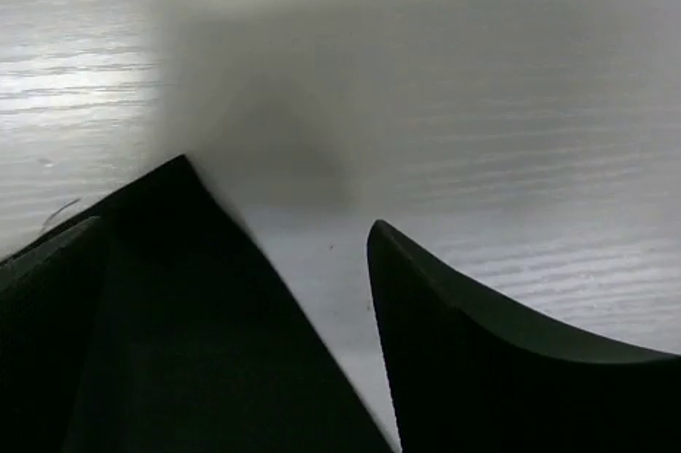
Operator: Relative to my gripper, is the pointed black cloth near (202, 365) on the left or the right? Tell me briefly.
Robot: Left for the pointed black cloth near (202, 365).
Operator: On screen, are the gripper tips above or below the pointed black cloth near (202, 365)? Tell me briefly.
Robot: In the image, the gripper tips are above the pointed black cloth near (202, 365).
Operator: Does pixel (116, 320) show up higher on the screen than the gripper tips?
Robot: No.
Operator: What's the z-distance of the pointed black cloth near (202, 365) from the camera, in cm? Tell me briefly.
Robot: I'd estimate 18.1 cm.
